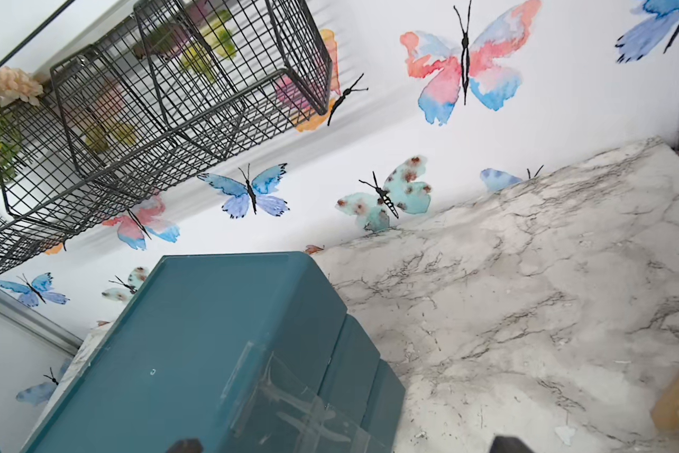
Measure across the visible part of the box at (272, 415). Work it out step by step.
Real size: about 30.3 cm
Endpoints: (42, 415), (401, 415)
Size in pixels = 401 - 42 = 359 px
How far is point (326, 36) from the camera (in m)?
0.405
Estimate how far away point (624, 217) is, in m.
0.401
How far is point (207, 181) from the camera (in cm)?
54.8
